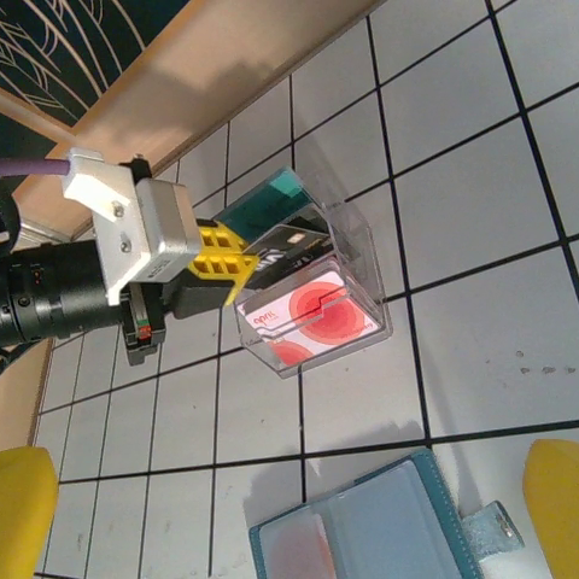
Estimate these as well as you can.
Give the along-axis distance from the fingertip plane to the whitish-pink card located at column 298, row 557. Use cm. Answer in a sentence.
Answer: Ignoring sideways offset, the whitish-pink card located at column 298, row 557 is ahead of the fingertips along the tool axis by 13.6 cm.
Is the whitish-pink card located at column 298, row 557 to the gripper's left or to its right? Answer in a sentence.
Answer: To line up with the whitish-pink card located at column 298, row 557, the gripper must shift right.
Up or down in my own frame, to aim at the whitish-pink card located at column 298, row 557? Answer in a sentence.
Answer: Going by the hand-eye camera, the hand must shift toward the whitish-pink card located at column 298, row 557 down.
